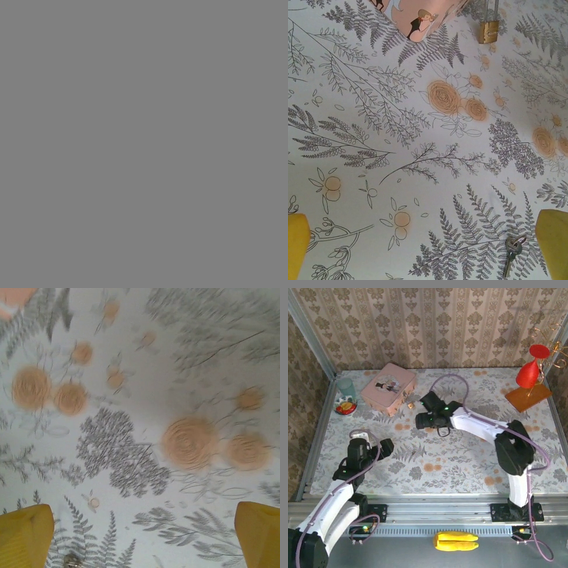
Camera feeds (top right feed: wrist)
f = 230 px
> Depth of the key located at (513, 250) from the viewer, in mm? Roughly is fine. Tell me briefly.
About 205 mm from the camera.
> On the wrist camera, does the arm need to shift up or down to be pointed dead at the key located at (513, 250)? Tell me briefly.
Down, in the camera frame.
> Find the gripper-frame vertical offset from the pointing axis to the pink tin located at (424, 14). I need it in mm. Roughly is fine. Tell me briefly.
Approximately 86 mm up.
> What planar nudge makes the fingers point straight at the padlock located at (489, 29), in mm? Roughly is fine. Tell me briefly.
88 mm right and 73 mm up.
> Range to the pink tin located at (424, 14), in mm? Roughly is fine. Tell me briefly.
The depth is 216 mm.
